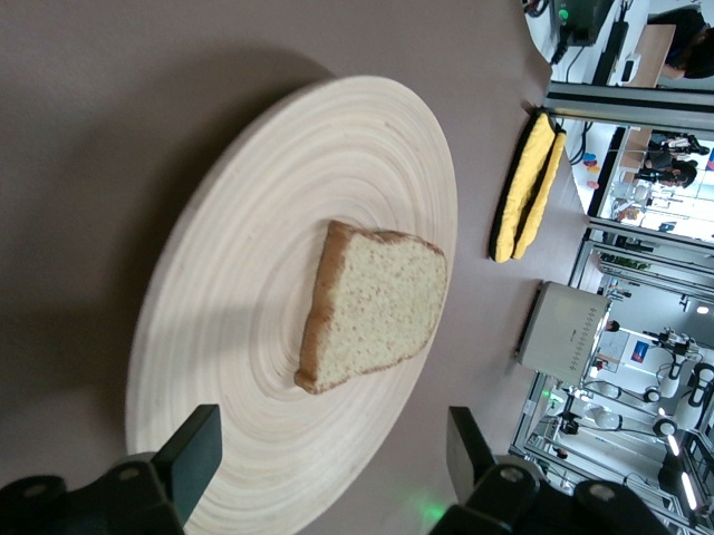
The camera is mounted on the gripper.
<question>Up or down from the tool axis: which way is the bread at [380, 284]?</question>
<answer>To aim directly at the bread at [380, 284], the end effector must shift, in its own frame, up.</answer>
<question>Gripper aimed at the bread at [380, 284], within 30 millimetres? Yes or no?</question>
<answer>No.</answer>
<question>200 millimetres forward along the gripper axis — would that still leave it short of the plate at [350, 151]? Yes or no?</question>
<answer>No.</answer>
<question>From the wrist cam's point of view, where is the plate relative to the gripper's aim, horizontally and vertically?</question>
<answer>4 millimetres right and 126 millimetres up in the gripper frame.</answer>
